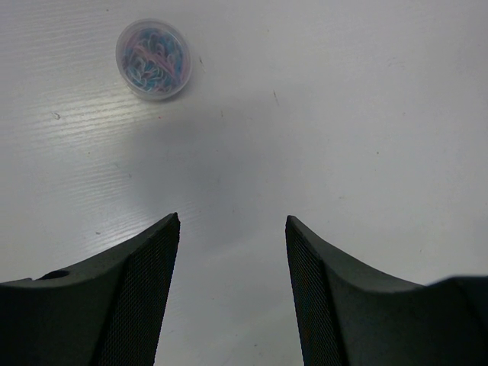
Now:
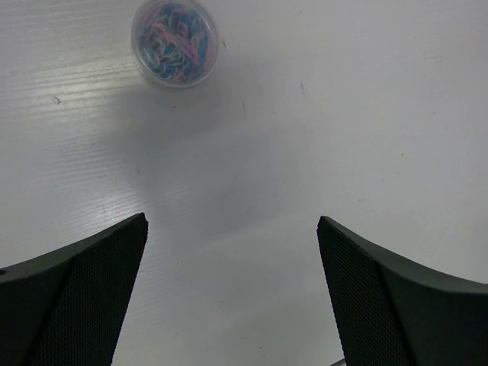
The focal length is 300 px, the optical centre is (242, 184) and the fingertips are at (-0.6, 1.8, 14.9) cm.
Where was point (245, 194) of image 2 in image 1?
[230, 196]
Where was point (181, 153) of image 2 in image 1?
[168, 159]
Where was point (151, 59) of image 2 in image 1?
[134, 76]
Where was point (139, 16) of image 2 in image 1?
[122, 40]
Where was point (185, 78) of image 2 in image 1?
[165, 89]
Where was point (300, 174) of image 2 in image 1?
[279, 175]
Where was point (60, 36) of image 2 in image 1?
[59, 62]
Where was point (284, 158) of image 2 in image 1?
[263, 161]
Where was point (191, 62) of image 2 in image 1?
[169, 76]
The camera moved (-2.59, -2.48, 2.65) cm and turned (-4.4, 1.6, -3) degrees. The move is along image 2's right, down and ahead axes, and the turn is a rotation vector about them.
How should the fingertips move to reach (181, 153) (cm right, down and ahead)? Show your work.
Match in image 1: (168, 159)
Lens distortion: small
Corrected for the turn = (168, 159) rotated by (4.4, -1.6, 3) degrees = (160, 131)
Shift in y = 131 - 153 = -22 px
Pixels from centre = 131 - 184 = -53 px
Depth = (focal length * move down - pixels from centre * move ahead) / shift = (300 * (-2.48) - (-53) * 2.65) / (-22) = (-744 - (-140.45)) / (-22) = -603.55 / (-22) = 27.4 cm
Right of the camera = (x - centre x) * depth / focal length = (181 - 242) * 27.4 / 300 = -5.6 cm
Down from the camera = (y - centre y) * depth / focal length = (153 - 184) * 27.4 / 300 = -2.8 cm
Offset = (right, down, depth) - fingertips = (-5.6, -2.8, 27.4) - (-0.6, 1.8, 14.9) = (-5.0, -4.6, 12.5) cm
Between the fingers? no
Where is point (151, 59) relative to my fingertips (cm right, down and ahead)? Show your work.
Match in image 1: (134, 76)
Lens distortion: small
Corrected for the turn = (134, 76) rotated by (4.4, -1.6, 3) degrees = (127, 42)
Shift in x = 127 - 151 = -24 px
Pixels from centre = 127 - 242 = -115 px
Depth = (focal length * move right - pixels from centre * move ahead) / shift = (300 * (-2.59) - (-115) * 2.65) / (-24) = (-777 - (-304.75)) / (-24) = -472.25 / (-24) = 19.7 cm
Right of the camera ~ -6.1 cm
Down from the camera ~ -8.3 cm
Offset = (right, down, depth) - fingertips = (-6.1, -8.3, 19.7) - (-0.6, 1.8, 14.9) = (-5.5, -10.1, 4.8) cm
Between the fingers? no
